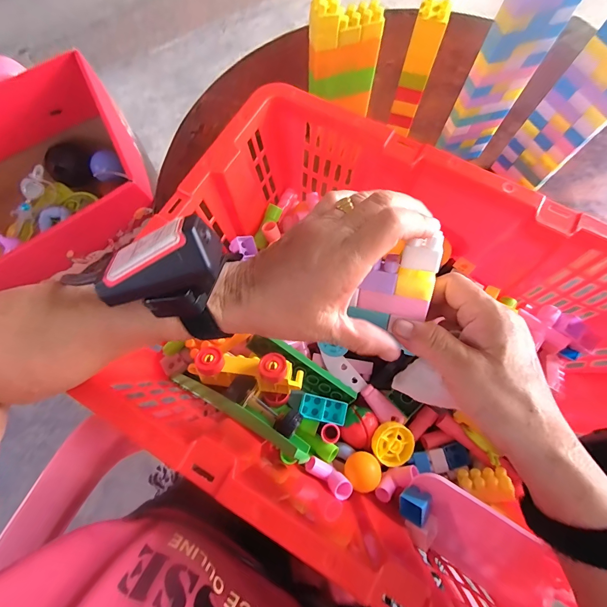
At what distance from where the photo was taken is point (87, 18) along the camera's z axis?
1.299m

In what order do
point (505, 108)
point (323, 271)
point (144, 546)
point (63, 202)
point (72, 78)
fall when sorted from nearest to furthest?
point (323, 271), point (144, 546), point (505, 108), point (72, 78), point (63, 202)

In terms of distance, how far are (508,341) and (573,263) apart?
0.670 feet

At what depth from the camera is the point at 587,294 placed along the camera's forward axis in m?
0.346

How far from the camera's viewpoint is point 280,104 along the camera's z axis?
35.2cm

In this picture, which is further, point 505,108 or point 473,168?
point 505,108

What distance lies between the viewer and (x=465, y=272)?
38.5cm

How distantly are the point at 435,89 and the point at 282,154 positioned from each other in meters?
0.354

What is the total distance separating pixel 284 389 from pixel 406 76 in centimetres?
39.2

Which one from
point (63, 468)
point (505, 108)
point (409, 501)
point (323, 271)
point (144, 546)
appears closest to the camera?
point (323, 271)

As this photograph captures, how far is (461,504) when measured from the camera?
310 mm

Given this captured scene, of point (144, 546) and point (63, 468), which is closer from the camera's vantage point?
point (144, 546)

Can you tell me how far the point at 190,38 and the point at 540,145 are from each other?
4.500 ft

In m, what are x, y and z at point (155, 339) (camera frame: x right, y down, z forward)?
(-0.097, 0.023, 0.221)

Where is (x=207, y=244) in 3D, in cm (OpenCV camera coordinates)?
(-5.3, -3.3, 18.8)

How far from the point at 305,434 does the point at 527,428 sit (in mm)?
224

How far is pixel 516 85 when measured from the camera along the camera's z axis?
15.88 inches

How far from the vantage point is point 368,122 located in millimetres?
329

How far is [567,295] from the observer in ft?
1.180

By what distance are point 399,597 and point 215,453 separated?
153 mm

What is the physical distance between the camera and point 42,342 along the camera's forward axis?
0.708 ft

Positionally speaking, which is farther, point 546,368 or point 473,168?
point 546,368

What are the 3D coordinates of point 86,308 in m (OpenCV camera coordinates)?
(-0.142, 0.003, 0.220)
